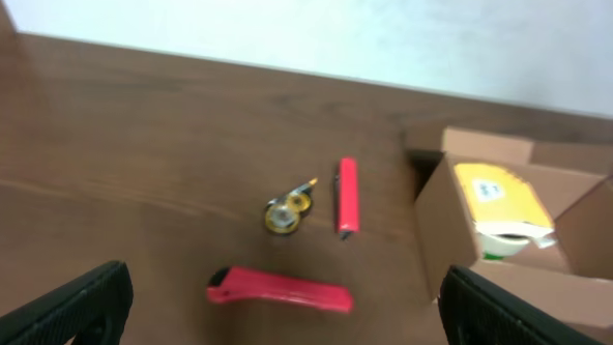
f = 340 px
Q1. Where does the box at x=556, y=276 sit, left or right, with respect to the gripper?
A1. right

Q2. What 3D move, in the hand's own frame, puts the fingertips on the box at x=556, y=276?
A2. 23.7 cm to the right, 14.3 cm down and 14.6 cm forward

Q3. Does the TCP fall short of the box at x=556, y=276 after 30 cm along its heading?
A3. nope

